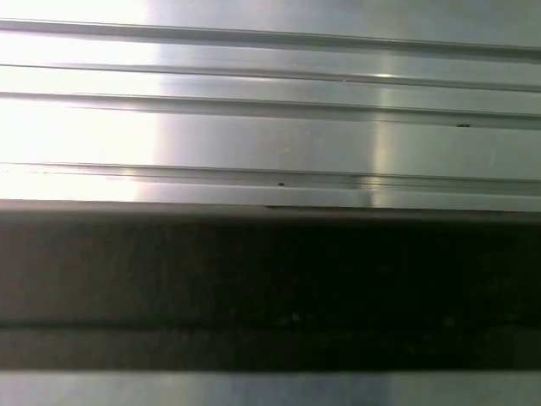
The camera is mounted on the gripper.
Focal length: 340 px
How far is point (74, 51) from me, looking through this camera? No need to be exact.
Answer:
Measured from the camera, point (74, 51) is 8 in away.
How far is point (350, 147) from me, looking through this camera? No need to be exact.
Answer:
Measured from the camera, point (350, 147) is 8 in away.
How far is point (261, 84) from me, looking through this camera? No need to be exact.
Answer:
Measured from the camera, point (261, 84) is 8 in away.
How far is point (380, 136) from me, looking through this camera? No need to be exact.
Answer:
Measured from the camera, point (380, 136) is 8 in away.
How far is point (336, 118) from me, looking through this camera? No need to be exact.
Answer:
Measured from the camera, point (336, 118) is 8 in away.
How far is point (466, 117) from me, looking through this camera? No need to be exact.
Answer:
Measured from the camera, point (466, 117) is 8 in away.
